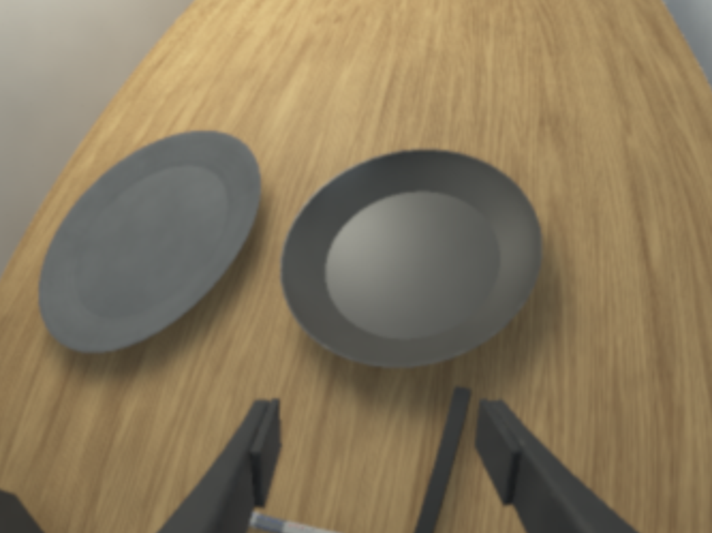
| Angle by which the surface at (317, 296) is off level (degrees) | 33 |
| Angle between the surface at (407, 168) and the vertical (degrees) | 52 |
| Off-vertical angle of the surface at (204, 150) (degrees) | 69 |
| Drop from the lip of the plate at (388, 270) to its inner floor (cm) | 2 |
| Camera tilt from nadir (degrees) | 37 |
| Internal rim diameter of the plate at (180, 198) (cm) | 27 |
